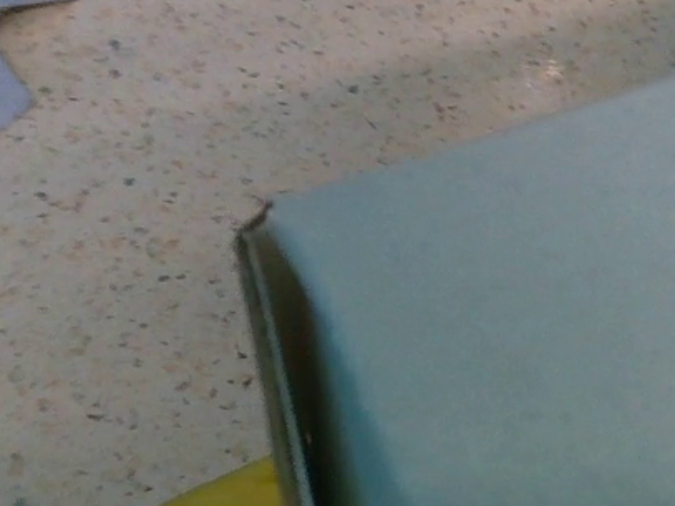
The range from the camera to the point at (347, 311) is 62 millimeters.
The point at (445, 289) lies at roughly 63 millimeters from the camera.
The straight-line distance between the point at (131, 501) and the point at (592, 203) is 134 millimeters.
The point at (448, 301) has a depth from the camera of 62 millimeters.
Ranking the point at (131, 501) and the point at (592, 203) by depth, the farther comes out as the point at (131, 501).
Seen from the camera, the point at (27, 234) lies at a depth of 184 millimeters.
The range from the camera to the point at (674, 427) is 54 millimeters.
